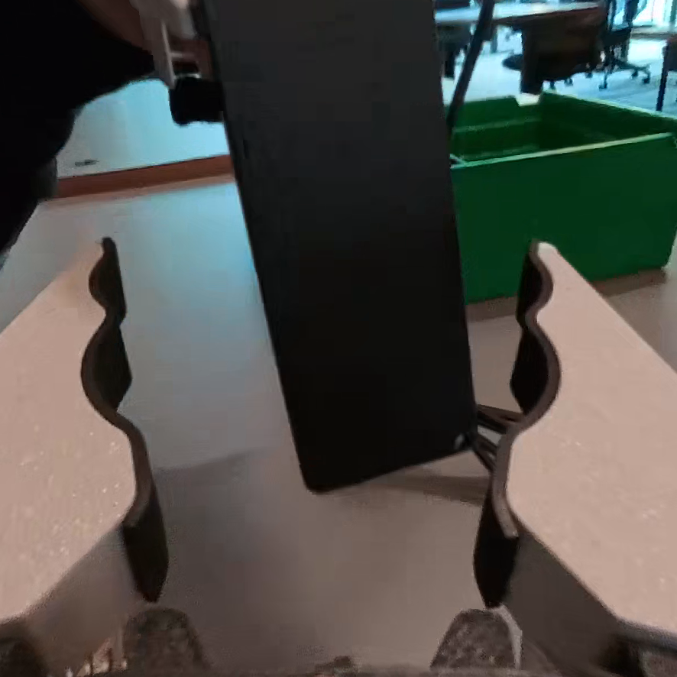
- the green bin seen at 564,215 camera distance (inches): 16
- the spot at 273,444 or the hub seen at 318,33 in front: hub seen at 318,33
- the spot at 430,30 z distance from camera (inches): 5
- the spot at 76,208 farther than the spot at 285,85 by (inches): 24
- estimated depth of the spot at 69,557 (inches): 3
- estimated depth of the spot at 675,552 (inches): 3
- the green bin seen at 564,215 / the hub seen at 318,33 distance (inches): 13
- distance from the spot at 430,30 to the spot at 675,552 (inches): 4
